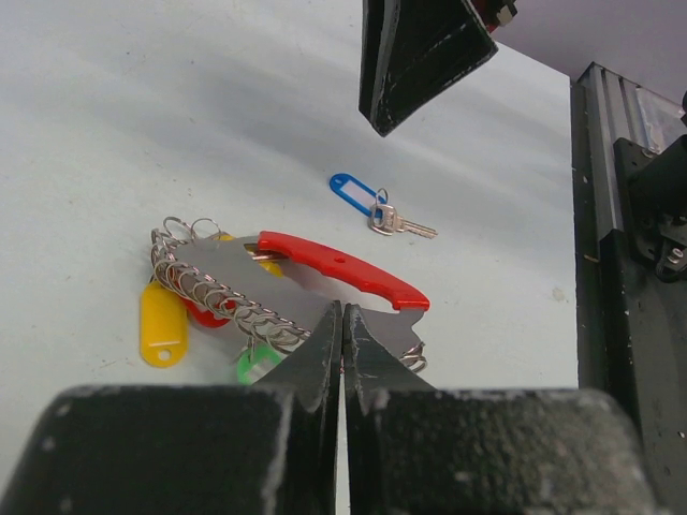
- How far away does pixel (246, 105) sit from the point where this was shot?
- 34.9 cm
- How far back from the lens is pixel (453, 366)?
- 25.8 cm
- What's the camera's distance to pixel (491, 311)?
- 29.2 cm
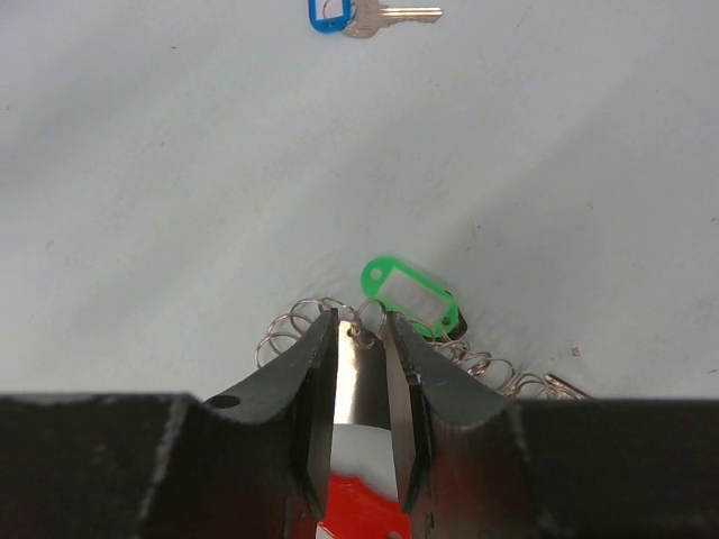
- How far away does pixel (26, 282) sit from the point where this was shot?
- 22.5 cm
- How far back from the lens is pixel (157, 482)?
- 3.1 cm
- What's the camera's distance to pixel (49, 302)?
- 22.2 cm
